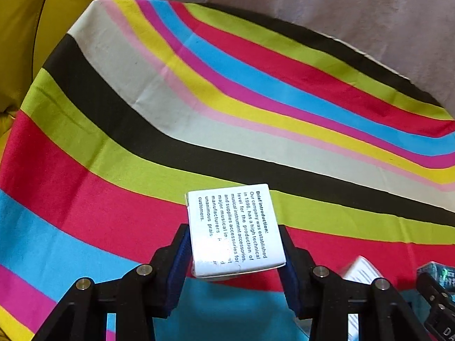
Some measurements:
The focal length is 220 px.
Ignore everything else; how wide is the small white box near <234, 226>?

3.6 cm

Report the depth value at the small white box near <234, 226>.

8.6 cm

